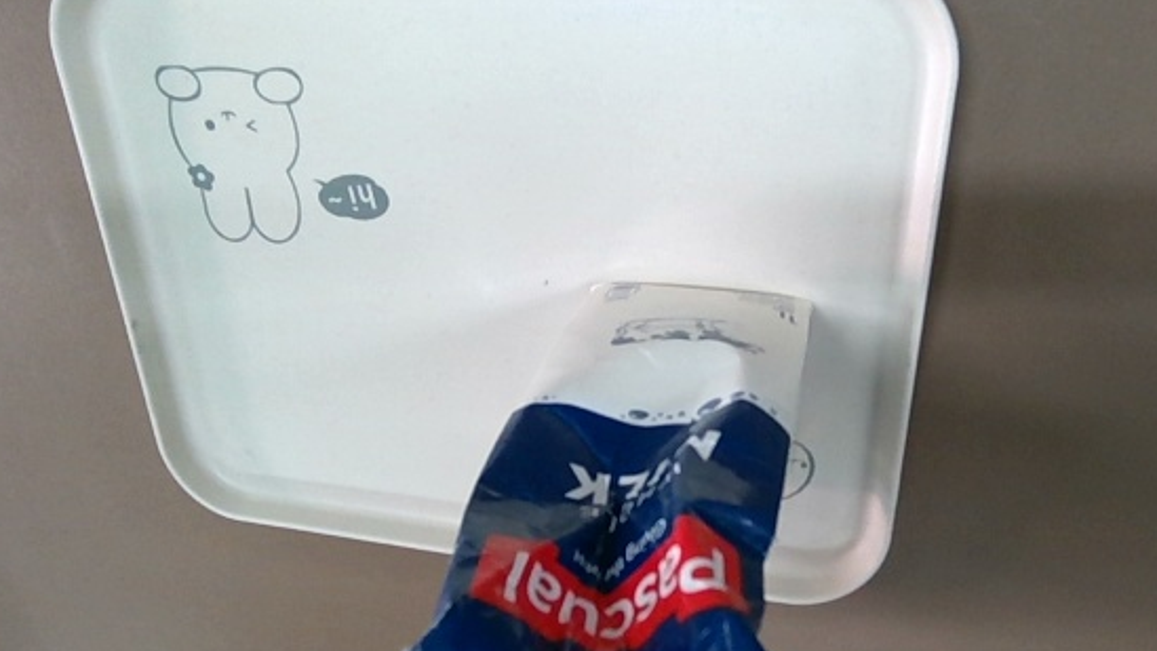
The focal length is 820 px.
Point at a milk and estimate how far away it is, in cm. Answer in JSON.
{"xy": [622, 521], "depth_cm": 14.0}
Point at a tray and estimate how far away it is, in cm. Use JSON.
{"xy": [517, 137], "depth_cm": 27.4}
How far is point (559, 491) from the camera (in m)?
0.148
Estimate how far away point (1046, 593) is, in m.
0.295
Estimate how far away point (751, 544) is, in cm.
12.9
